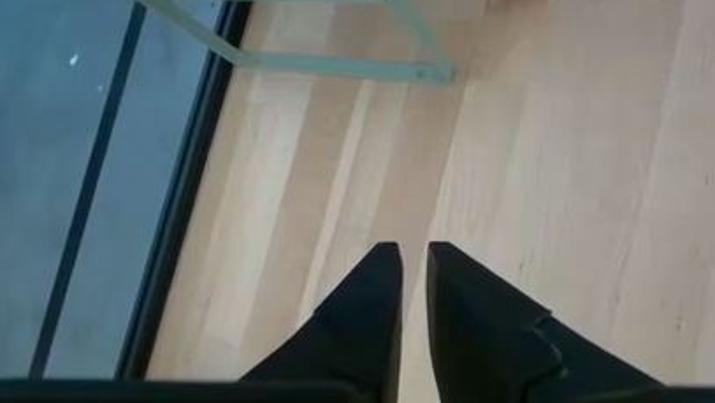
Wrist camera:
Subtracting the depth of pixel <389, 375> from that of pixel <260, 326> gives 43.1 cm.
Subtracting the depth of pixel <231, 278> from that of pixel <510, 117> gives -9.3 cm.
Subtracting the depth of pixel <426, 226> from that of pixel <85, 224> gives 136.9 cm.
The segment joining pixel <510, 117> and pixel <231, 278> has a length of 28.0 cm.
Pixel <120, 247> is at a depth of 173.0 cm.
